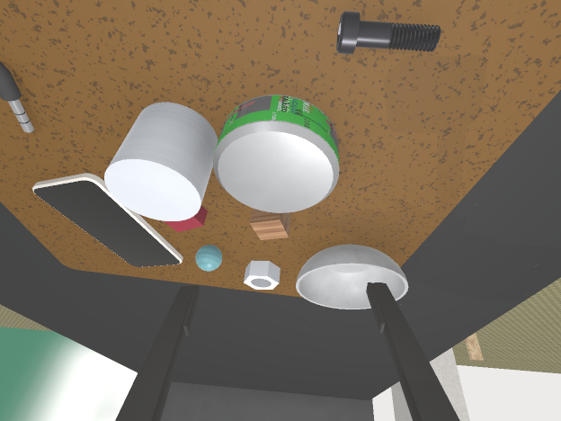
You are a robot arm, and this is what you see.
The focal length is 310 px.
How far off is the bowl at (348, 279) from whoever took this picture?
Answer: It's 37.4 cm away.
How far off is the can at (277, 154) from whoever took this picture?
Answer: It's 19.0 cm away.
How far off is the bolt at (384, 35) from whoever took this picture?
Answer: It's 15.1 cm away.
How far off is the cylinder at (164, 163) from whoever took this picture?
Answer: It's 17.6 cm away.
How far off is the cube at (270, 224) from whoever took this picture?
Answer: It's 26.3 cm away.
How far off is the ball at (209, 257) from whoever took this picture?
Answer: It's 33.3 cm away.
what depth is the plug at (9, 92) at
Answer: Roughly 19.9 cm from the viewpoint.
Depth check: is the nut at (262, 272) in front of pixel (122, 277) from the camera's point of view? Answer yes or no.
Answer: Yes.
